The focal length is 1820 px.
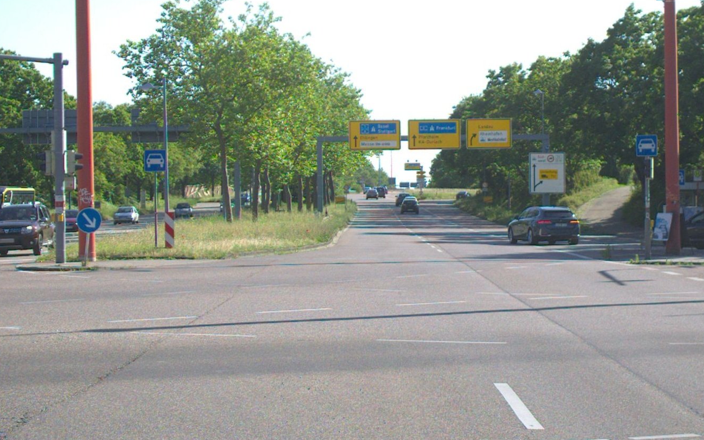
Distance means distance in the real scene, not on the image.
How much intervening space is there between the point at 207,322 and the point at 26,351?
468 cm

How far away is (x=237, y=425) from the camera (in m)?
12.8

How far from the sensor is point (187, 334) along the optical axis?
2120cm

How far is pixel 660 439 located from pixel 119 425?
374 centimetres

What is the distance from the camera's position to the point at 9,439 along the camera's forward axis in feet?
39.5

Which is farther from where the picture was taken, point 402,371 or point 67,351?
point 67,351

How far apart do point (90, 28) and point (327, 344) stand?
2960 cm

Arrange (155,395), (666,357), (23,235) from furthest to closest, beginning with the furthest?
(23,235), (666,357), (155,395)

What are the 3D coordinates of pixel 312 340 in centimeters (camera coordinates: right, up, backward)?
(-44, -134, -2032)

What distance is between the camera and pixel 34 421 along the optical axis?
12914 mm

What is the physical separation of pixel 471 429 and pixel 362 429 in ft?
2.47

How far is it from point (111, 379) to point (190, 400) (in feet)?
6.72

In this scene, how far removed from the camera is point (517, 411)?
1359 cm

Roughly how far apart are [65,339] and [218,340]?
1.73 m

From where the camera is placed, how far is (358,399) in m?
14.4

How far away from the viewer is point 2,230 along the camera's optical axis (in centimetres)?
5476

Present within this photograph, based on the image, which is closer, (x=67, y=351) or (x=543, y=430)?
(x=543, y=430)

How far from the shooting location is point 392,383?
1566 cm

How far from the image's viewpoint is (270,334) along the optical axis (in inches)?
833

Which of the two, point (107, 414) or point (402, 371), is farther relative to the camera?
point (402, 371)

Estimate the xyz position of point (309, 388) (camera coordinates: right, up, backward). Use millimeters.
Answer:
(-354, -1401, -15149)

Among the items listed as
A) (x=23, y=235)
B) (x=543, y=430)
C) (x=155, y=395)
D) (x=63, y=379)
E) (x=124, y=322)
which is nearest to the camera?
(x=543, y=430)

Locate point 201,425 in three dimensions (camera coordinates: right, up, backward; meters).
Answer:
(-1.06, -1.44, -12.79)
